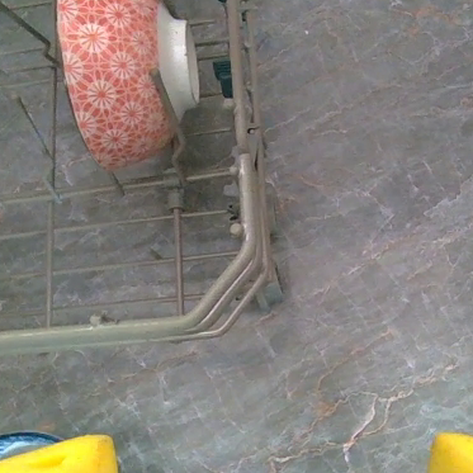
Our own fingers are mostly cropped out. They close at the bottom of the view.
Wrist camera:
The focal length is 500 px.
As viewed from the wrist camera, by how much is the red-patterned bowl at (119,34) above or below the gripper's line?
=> 2.8 inches up
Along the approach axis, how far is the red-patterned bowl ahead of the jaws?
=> 7.9 inches
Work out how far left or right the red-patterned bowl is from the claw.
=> 2.9 inches to the left
